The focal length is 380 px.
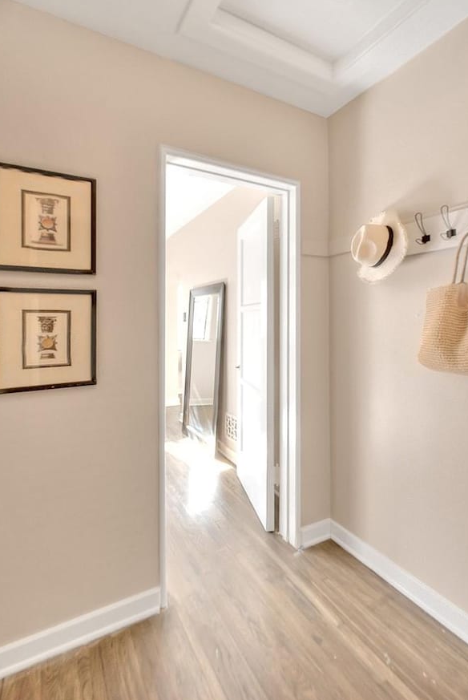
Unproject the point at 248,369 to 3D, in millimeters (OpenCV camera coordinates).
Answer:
(110, 147, 2831)

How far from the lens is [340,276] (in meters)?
2.21

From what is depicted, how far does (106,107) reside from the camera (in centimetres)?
160

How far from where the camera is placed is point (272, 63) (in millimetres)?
1809

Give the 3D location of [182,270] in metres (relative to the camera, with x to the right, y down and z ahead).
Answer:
(-0.70, -1.06, 5.17)

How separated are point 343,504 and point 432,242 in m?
1.49

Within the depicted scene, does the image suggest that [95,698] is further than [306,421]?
No

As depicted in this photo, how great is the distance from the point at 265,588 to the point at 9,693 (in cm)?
109

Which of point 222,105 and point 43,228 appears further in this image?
point 222,105

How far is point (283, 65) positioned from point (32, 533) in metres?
2.30

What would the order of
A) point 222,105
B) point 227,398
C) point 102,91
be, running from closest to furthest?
point 102,91 < point 222,105 < point 227,398

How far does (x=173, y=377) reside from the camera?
6.33m

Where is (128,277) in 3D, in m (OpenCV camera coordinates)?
(-0.45, -0.31, 1.65)

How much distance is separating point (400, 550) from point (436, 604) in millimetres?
251

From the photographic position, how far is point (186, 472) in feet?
10.7

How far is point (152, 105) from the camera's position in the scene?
1709 millimetres

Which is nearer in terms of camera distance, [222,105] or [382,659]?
[382,659]

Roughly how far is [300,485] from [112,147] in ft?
6.40

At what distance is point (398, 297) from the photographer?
185 cm

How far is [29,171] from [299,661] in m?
2.12

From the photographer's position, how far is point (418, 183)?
176cm

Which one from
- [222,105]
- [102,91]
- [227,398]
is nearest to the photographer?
[102,91]

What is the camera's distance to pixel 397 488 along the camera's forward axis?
1.86 m
